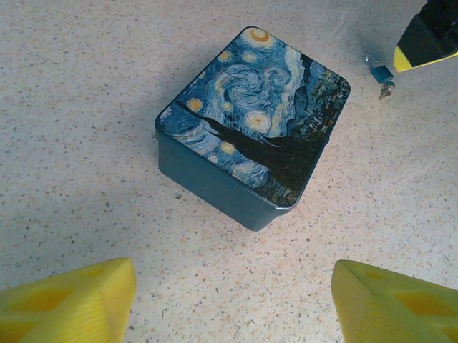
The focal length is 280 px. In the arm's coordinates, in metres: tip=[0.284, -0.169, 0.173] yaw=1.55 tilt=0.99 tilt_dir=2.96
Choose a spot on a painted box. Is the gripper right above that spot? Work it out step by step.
Painted box: at (254, 131)
Where the gripper would land: (186, 302)
Offset right in the image: about 0.038 m
Offset up in the image: about 0.127 m
Image right, in the arm's axes = (cos(yaw), sin(yaw)) = (cos(1.55), sin(1.55)) = (0.021, 1.000)
Image up, in the arm's axes = (-sin(yaw), cos(yaw)) = (-1.000, 0.021)
Move = offset right * image right + offset up * image up = 0.038 * (0.021, 1.000) + 0.127 * (-1.000, 0.021) = (-0.126, 0.041) m
Target = tip + move = (0.284, -0.169) + (-0.126, 0.041) = (0.158, -0.128) m
Length of the move = sqrt((-0.126)^2 + 0.041^2) = 0.133 m
Lined up (within 0.02 m)? 0.133 >= 0.02, so no
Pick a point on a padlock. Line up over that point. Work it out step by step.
Padlock: at (381, 71)
Where the gripper would land: (186, 302)
Offset right in the image: about 0.264 m
Offset up in the image: about 0.324 m
Image right, in the arm's axes = (cos(yaw), sin(yaw)) = (cos(1.55), sin(1.55)) = (0.021, 1.000)
Image up, in the arm's axes = (-sin(yaw), cos(yaw)) = (-1.000, 0.021)
Move = offset right * image right + offset up * image up = 0.264 * (0.021, 1.000) + 0.324 * (-1.000, 0.021) = (-0.318, 0.271) m
Target = tip + move = (0.284, -0.169) + (-0.318, 0.271) = (-0.034, 0.102) m
Length of the move = sqrt((-0.318)^2 + 0.271^2) = 0.418 m
Lined up already (within 0.02 m)? 0.418 >= 0.02, so no
